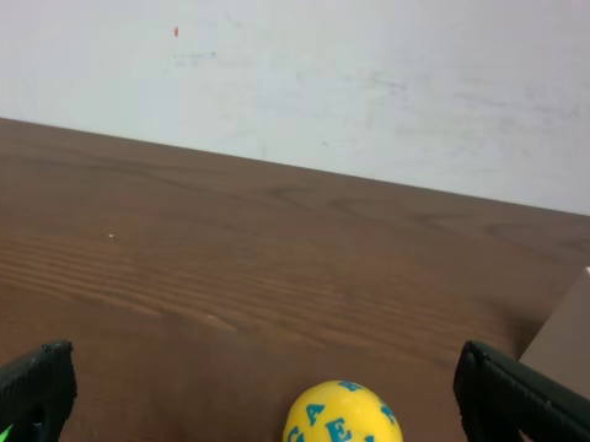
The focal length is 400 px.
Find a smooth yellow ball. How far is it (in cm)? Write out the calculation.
Position in the image: (339, 413)
Edges: (290, 411), (390, 411)
Size in pixels = 390 - 290 = 100 px
Real size ≈ 5.3 cm
Depth = focal length · real size / size in pixels = 400 · 5.3 / 100 = 21.2 cm
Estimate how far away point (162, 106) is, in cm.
59.0
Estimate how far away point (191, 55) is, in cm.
54.8
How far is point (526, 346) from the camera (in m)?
0.351
